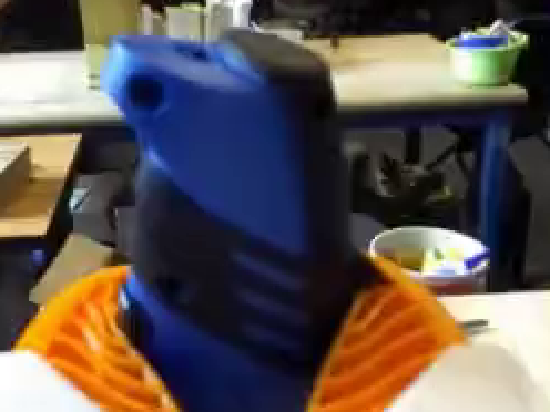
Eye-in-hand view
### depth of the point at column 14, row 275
About 100.7 cm.

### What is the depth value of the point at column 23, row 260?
About 103.5 cm.

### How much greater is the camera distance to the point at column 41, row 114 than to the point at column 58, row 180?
About 25.5 cm.

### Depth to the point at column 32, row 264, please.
About 103.1 cm.

